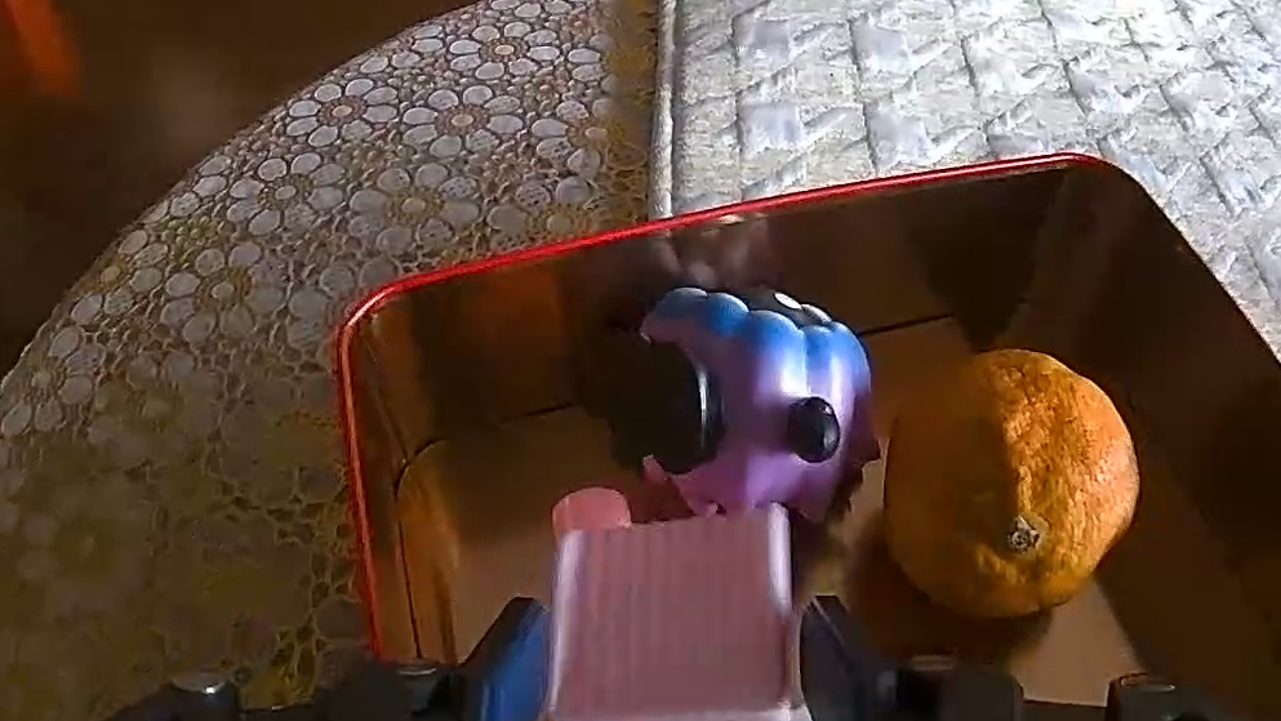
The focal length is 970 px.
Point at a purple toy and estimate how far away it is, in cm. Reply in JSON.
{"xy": [752, 400], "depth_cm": 17.7}
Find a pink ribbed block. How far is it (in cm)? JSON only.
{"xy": [674, 615], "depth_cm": 14.0}
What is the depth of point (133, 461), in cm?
23.6
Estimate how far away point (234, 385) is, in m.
0.25
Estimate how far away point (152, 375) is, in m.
0.26
